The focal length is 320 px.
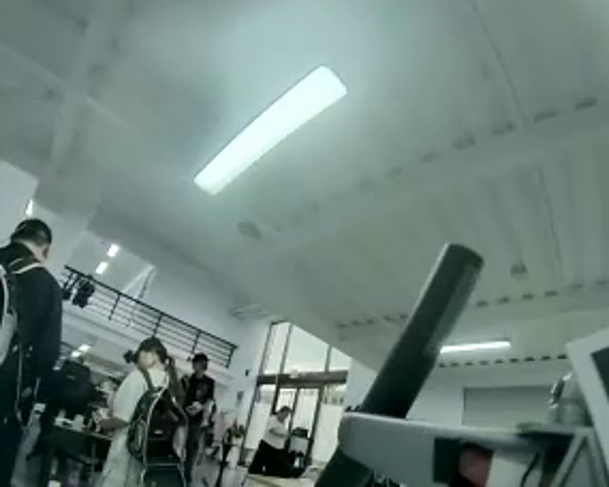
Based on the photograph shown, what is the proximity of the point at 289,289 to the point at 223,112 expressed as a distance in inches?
90.38

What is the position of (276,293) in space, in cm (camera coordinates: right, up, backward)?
(-33.1, -58.5, -380.2)

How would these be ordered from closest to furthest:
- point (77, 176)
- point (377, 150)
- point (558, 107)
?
point (558, 107) → point (377, 150) → point (77, 176)

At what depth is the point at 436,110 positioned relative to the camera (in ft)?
6.05

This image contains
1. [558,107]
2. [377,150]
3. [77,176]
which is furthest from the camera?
[77,176]

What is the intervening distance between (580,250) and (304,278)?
2.73 m

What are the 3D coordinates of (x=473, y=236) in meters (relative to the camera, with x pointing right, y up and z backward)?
(1.379, 0.115, -2.537)

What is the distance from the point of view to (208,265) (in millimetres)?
3373

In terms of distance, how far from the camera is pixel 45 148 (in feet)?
8.19

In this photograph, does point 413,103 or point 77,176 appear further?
point 77,176

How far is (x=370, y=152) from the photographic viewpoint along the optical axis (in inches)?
86.24

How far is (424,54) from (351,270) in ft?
6.98

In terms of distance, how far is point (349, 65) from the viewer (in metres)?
1.77

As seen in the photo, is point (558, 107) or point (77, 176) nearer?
point (558, 107)

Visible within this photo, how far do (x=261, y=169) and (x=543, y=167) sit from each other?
6.414 ft

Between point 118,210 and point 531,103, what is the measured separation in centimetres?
324.9

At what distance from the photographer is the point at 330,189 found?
8.293 ft

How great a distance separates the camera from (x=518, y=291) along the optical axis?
2.91 m

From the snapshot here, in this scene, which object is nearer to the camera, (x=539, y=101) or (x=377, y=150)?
(x=539, y=101)

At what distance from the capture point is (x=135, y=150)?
2.55 meters

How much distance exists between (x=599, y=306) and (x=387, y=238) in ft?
7.32

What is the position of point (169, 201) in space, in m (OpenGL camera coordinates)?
(-1.247, 0.428, -3.001)

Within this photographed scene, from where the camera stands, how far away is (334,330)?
14.403ft
